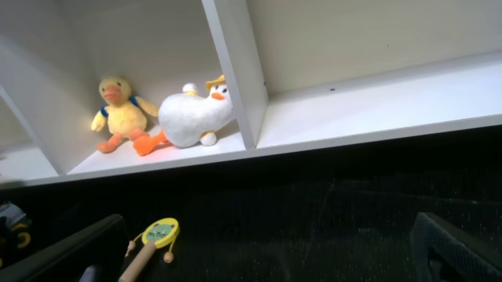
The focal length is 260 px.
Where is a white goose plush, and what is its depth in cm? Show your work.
Location: (194, 116)
Endpoints: (175, 94), (188, 146)
Span in pixels = sqrt((188 - 175)**2 + (146 - 94)**2) = 54 px
Real span ~ 7.5 cm
Depth = focal length * real span / span in pixels = 260 * 7.5 / 54 = 36.1 cm
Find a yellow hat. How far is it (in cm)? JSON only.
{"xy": [215, 82], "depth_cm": 35.2}
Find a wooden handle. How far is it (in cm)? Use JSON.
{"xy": [136, 269], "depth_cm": 29.4}
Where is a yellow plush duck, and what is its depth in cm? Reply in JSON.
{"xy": [124, 114], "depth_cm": 45.0}
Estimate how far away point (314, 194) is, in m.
0.35
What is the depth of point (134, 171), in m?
0.37
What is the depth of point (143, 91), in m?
0.49
